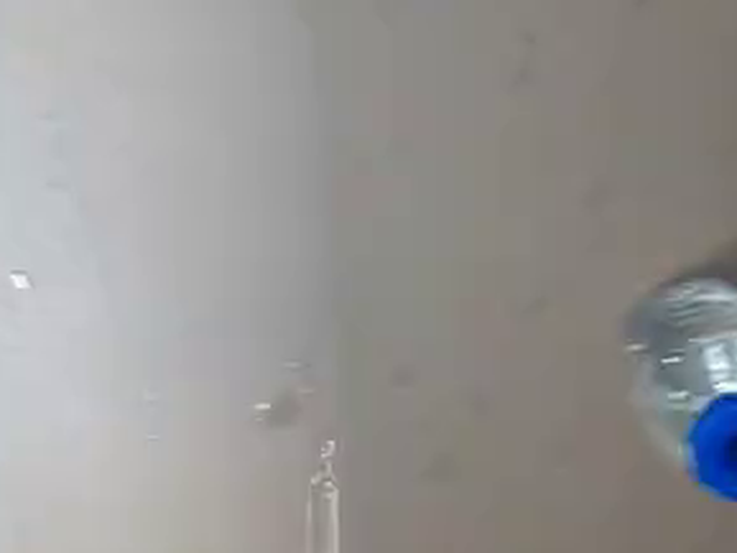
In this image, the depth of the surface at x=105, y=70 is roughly 399 mm.
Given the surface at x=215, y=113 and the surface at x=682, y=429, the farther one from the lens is the surface at x=215, y=113.
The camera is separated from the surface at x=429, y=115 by 391 mm.
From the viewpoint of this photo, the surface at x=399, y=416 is 432 mm away.
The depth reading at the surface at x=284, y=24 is 387 mm.
